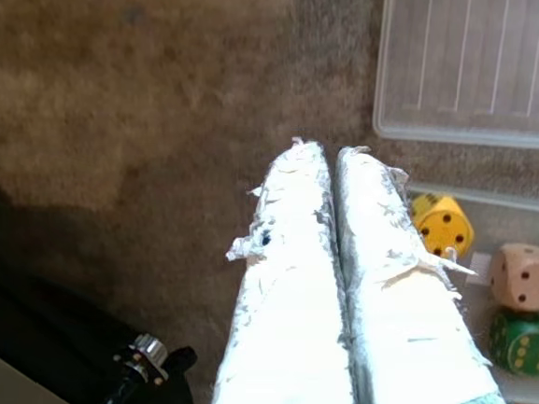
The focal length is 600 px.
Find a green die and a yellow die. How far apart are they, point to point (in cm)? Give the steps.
Green die: at (524, 342), depth: about 54.5 cm
Yellow die: at (443, 225), depth: about 51.4 cm
Gap across the image: about 13.7 cm
Depth gap = 54.5 - 51.4 = 3.1 cm
Straight-line distance = sqrt(gap across the image^2 + depth gap^2) = sqrt(13.7^2 + 3.1^2) = 14.0 cm
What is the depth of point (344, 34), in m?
0.53
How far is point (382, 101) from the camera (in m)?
0.54
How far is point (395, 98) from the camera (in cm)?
54.1
